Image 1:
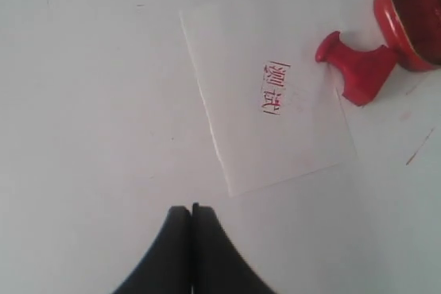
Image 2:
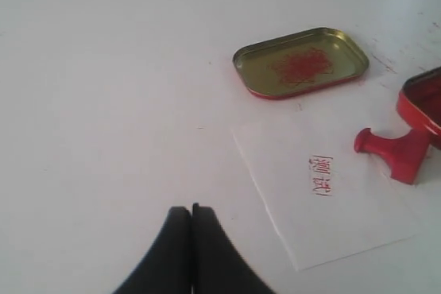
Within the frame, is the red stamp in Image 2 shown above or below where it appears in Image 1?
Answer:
below
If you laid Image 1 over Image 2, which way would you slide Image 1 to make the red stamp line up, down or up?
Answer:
down
